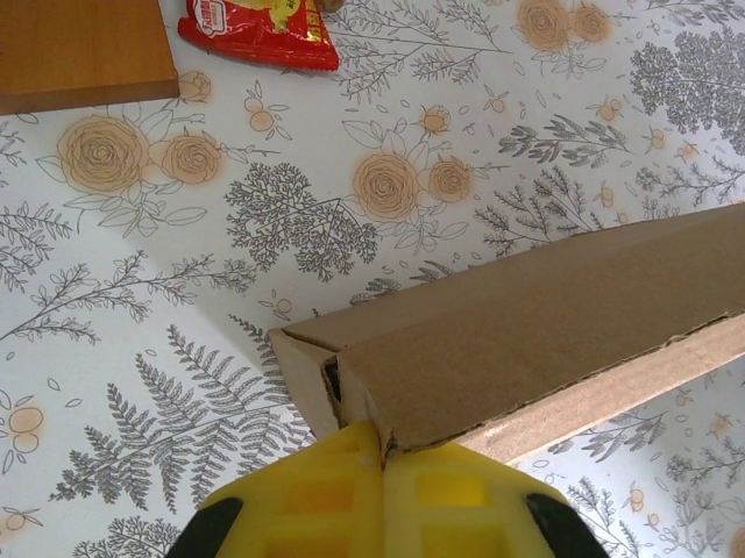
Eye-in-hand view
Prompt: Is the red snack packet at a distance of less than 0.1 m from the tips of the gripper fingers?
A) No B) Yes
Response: A

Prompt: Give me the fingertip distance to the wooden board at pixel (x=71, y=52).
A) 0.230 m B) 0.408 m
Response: A

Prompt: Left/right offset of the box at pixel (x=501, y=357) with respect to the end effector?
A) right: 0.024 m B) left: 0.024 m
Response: A

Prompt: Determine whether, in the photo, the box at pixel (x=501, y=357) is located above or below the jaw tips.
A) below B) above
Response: B

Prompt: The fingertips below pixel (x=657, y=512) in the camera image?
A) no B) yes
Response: A

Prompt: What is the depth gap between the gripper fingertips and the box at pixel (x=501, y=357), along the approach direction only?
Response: 0.009 m

